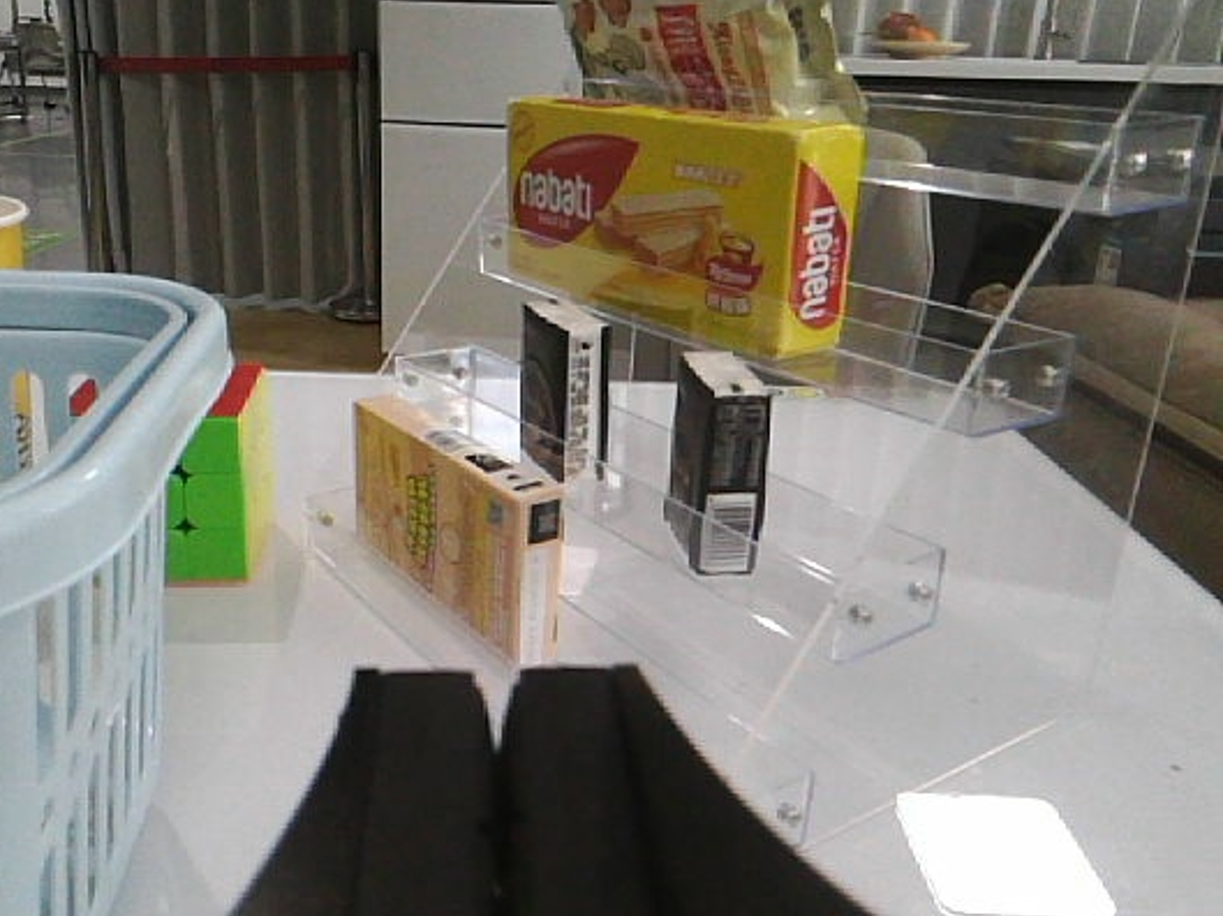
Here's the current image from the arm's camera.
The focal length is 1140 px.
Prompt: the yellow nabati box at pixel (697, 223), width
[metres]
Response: Edge to edge, the yellow nabati box at pixel (697, 223) spans 0.092 m.

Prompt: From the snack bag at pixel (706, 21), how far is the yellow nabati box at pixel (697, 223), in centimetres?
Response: The vector from the snack bag at pixel (706, 21) to the yellow nabati box at pixel (697, 223) has a length of 9.2 cm.

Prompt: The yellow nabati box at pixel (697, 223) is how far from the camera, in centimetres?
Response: The camera sees the yellow nabati box at pixel (697, 223) at a depth of 48.3 cm.

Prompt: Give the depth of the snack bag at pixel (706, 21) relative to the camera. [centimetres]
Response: Seen from the camera, the snack bag at pixel (706, 21) lies at a depth of 49.9 cm.

